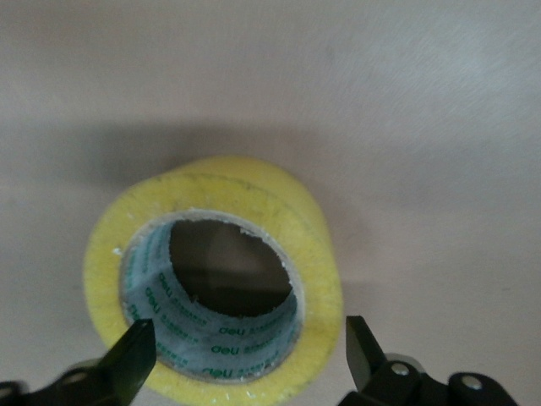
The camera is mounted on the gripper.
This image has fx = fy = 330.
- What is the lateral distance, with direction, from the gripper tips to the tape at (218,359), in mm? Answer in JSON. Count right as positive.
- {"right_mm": -15}
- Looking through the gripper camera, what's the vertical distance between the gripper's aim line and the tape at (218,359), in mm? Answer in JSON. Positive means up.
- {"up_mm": -12}
